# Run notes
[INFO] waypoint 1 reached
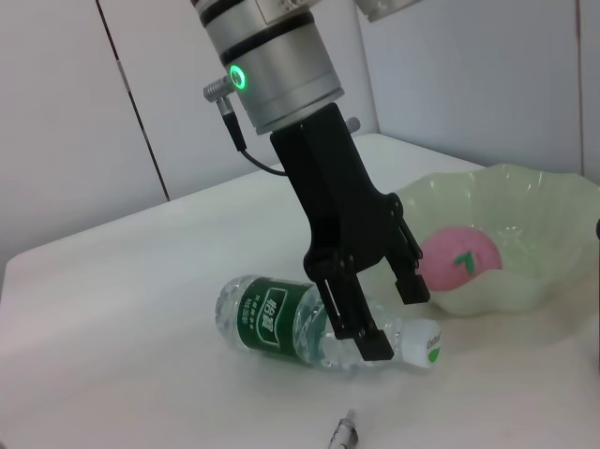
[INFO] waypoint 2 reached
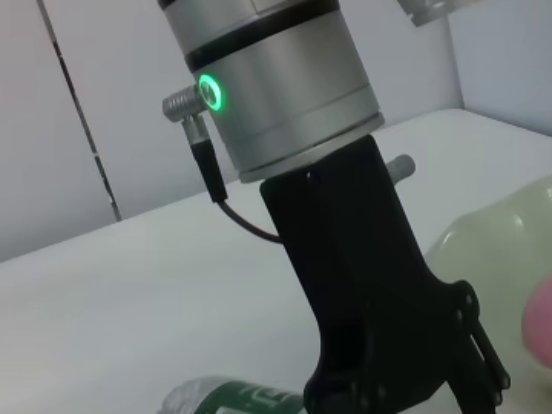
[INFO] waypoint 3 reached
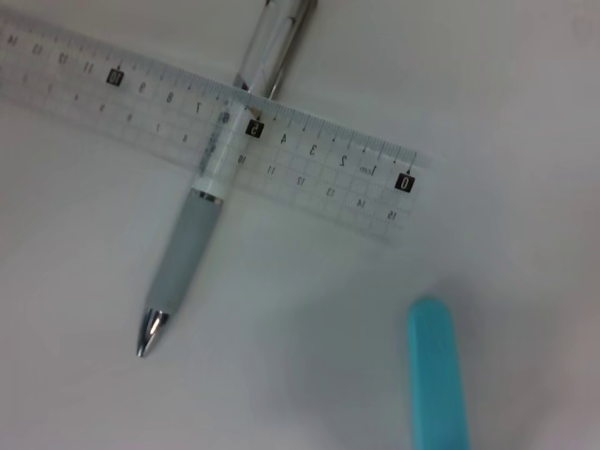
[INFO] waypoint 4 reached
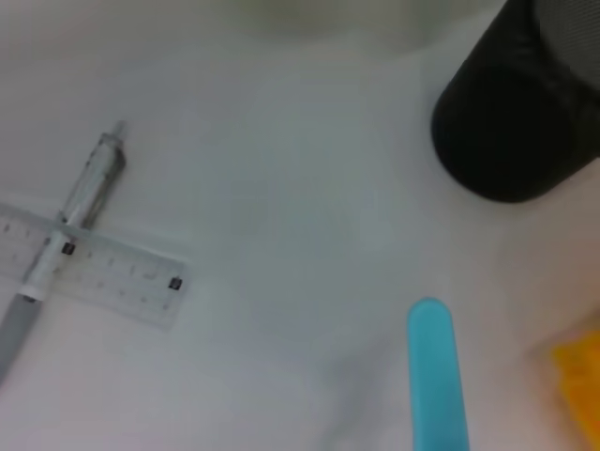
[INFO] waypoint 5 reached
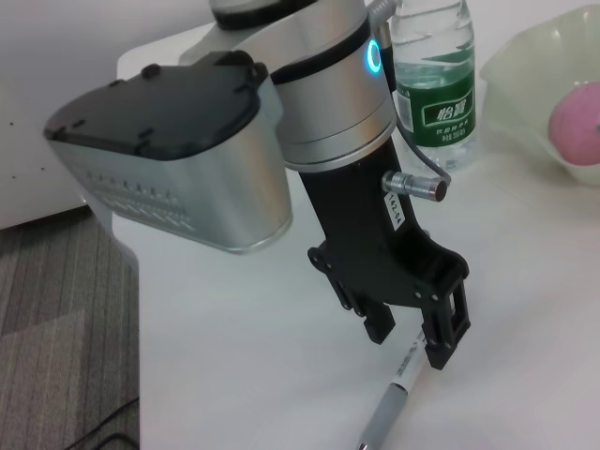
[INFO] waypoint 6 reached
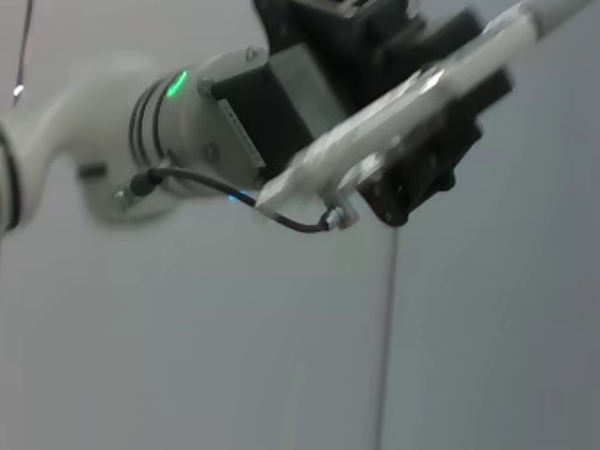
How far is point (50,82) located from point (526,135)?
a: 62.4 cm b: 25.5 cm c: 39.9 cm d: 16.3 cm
c
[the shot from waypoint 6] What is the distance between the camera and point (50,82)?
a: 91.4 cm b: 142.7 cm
a
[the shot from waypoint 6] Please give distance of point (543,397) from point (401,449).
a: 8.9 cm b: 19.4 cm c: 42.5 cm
b
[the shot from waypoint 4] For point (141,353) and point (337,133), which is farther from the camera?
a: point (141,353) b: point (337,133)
b
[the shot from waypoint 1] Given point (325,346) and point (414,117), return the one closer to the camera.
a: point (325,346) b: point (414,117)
a
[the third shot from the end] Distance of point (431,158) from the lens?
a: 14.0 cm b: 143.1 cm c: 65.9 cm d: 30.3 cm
d
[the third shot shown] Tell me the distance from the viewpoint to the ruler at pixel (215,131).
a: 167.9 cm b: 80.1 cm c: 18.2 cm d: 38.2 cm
c
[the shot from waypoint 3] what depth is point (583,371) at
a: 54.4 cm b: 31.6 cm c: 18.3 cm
c
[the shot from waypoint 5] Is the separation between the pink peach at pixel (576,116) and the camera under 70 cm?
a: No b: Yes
b
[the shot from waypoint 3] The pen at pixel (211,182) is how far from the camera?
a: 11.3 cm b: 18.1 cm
b
